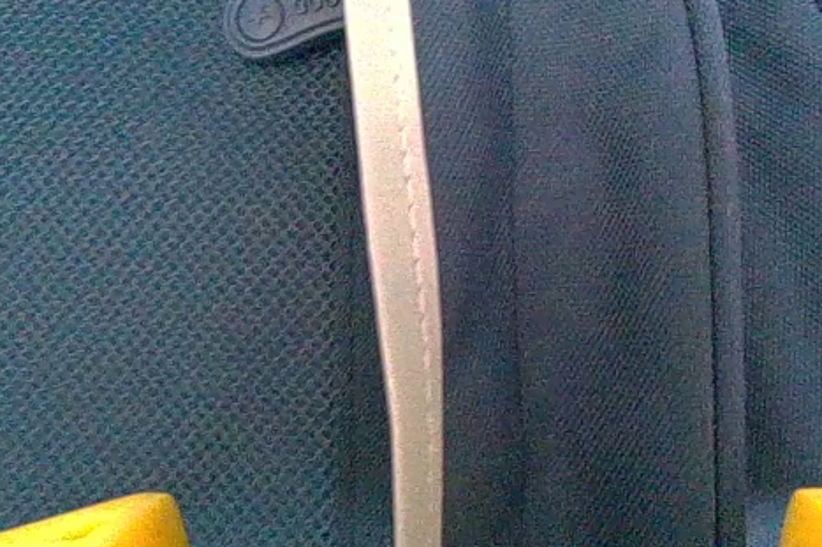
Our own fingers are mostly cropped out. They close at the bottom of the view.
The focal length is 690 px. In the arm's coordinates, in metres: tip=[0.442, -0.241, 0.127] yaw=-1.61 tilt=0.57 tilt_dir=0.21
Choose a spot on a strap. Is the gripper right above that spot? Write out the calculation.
Strap: at (382, 134)
Where the gripper would land: (493, 508)
Error right in the image ≈ -0.010 m
Error up in the image ≈ 0.052 m
Image right, in the arm's axes = (cos(yaw), sin(yaw)) = (cos(-1.61), sin(-1.61)) = (-0.039, -0.999)
Image up, in the arm's axes = (-sin(yaw), cos(yaw)) = (0.999, -0.039)
Move = error right × image right + error up × image up = -0.010 × (-0.039, -0.999) + 0.052 × (0.999, -0.039) = (0.052, 0.008) m
Goal = tip + move = (0.442, -0.241) + (0.052, 0.008) = (0.494, -0.233) m
Length of the move = √(0.052² + 0.008²) = 0.053 m
Lined up (within 0.02 m)? 0.053 ≥ 0.02, so no
